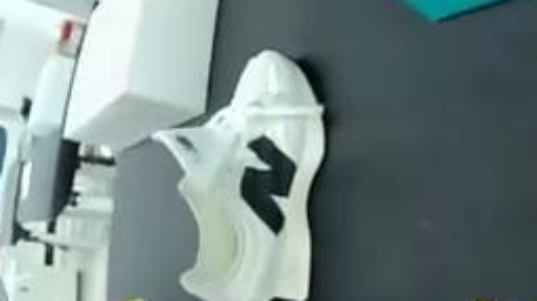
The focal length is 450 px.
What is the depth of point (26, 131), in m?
2.165
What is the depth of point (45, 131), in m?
1.740
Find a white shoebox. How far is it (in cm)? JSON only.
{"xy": [140, 83], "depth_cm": 60.6}
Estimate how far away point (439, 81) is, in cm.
38.8
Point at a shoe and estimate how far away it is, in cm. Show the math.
Pixel: (253, 161)
Endpoints: (233, 97), (271, 300)
Size in pixels = sqrt((271 - 233)^2 + (300 - 97)^2) = 207 px
True size ≈ 21.5 cm
Depth = focal length * true size / size in pixels = 450 * 21.5 / 207 = 46.7 cm
